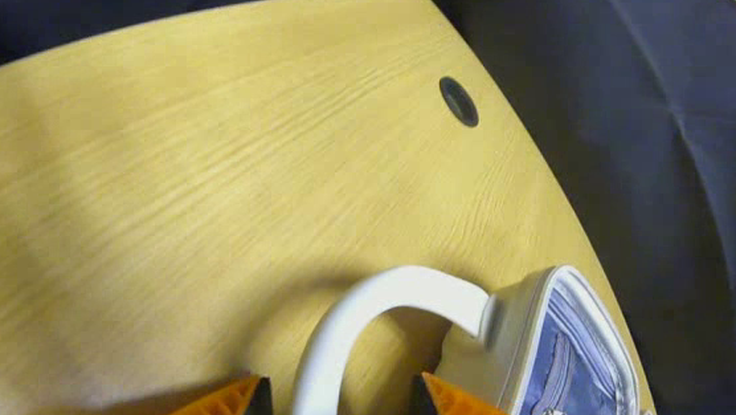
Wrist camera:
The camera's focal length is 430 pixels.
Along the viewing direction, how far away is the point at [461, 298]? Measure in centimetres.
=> About 16.9 centimeters
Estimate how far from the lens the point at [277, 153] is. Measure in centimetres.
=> About 18.3 centimeters
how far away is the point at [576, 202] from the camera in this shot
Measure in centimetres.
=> About 50.5 centimeters
